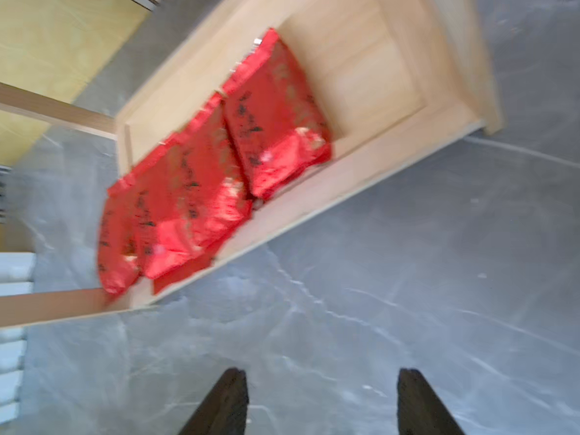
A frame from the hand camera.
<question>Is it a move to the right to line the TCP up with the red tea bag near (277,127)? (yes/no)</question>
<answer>No.</answer>
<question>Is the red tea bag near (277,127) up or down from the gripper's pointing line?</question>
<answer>Up.</answer>
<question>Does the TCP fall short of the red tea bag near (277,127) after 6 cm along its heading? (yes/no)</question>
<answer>Yes.</answer>
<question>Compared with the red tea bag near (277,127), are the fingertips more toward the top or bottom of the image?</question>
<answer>Bottom.</answer>
